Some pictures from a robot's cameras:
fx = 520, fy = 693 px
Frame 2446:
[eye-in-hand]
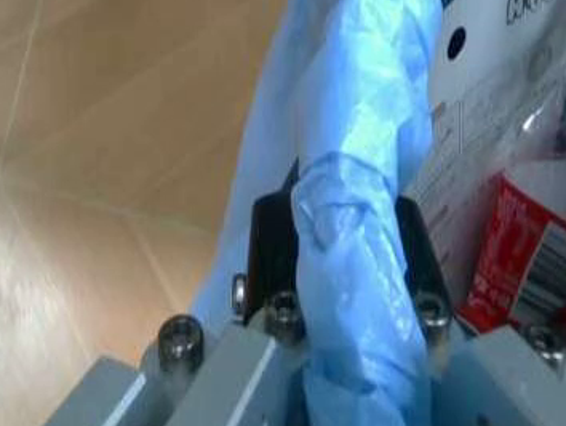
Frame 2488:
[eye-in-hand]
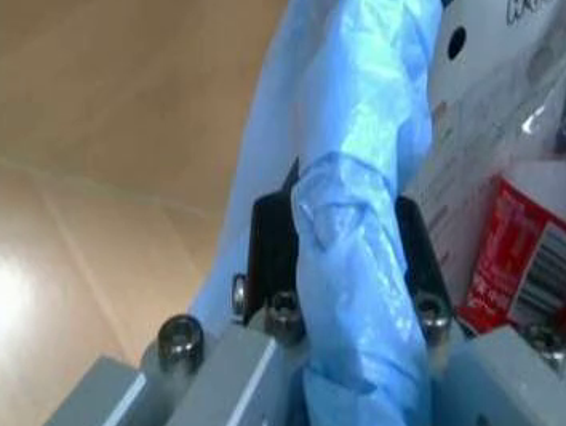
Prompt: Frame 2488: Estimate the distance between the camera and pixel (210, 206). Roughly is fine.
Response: 36 in

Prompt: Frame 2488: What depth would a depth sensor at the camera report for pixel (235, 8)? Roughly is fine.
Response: 40 in

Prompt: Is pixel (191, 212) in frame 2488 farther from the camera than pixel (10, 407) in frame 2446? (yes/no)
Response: Yes

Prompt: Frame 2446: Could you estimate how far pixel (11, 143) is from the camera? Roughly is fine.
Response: 34 in

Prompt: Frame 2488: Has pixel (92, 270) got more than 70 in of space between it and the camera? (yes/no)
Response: No

